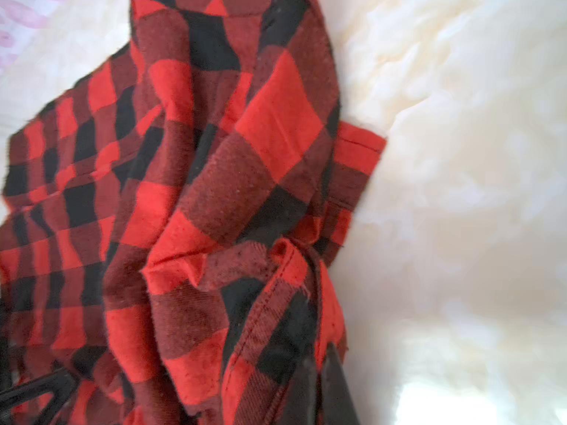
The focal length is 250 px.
Query: Looking down the gripper's axis, how far ahead of the tips is the cloth at pixel [110, 268]? Report lengths in cm. Use a full sentence.
Result: The remaining forward travel before the fingers are even with the cloth at pixel [110, 268] is 6.0 cm.
Query: Does reaching the cloth at pixel [110, 268] mean moving the hand left or right? Use a full sentence.
Result: In this image, the cloth at pixel [110, 268] sits on the gripper's left.
